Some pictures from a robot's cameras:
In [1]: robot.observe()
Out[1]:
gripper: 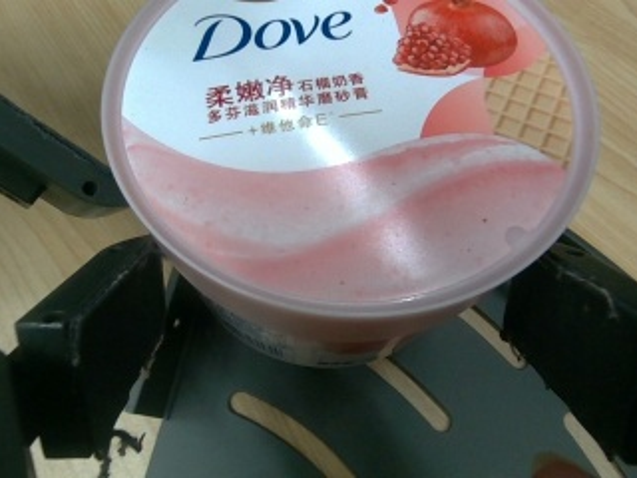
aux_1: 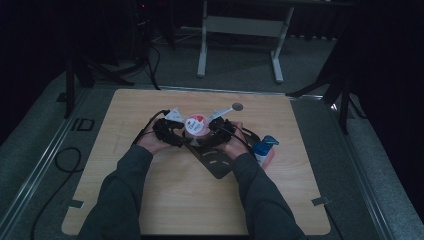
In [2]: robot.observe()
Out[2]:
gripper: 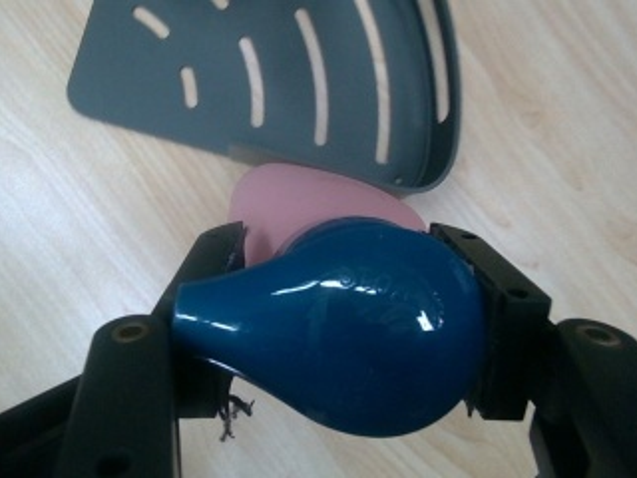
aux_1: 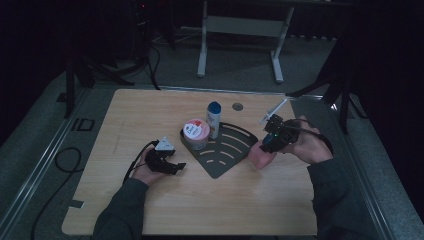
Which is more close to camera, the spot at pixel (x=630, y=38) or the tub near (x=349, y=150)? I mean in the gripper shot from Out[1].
The tub near (x=349, y=150) is nearer.

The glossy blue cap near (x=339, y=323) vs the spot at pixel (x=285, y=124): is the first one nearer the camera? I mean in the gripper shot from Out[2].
yes

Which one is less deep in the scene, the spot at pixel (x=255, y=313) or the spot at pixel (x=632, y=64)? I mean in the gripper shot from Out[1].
It's the spot at pixel (x=255, y=313).

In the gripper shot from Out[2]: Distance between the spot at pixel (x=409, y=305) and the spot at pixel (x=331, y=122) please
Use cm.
Around 21.3 cm, point to point.

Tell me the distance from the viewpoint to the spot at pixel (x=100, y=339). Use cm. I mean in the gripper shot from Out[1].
Close to 6.1 cm.

